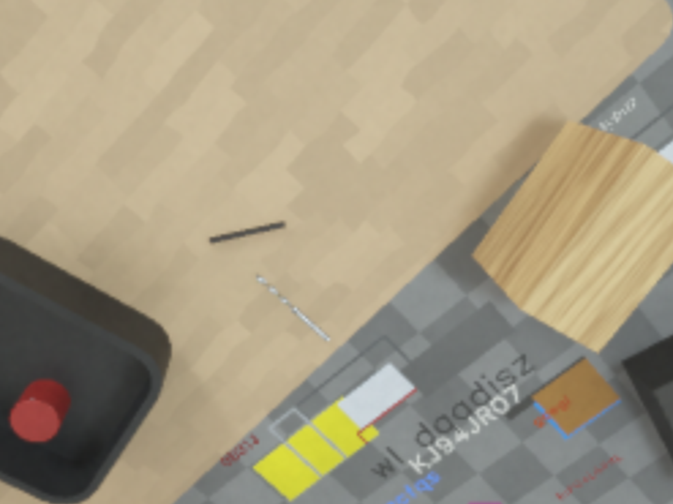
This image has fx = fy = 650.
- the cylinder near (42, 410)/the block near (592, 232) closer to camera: The block
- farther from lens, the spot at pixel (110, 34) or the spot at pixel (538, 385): The spot at pixel (538, 385)
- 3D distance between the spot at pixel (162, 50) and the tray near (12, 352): 17.5 cm
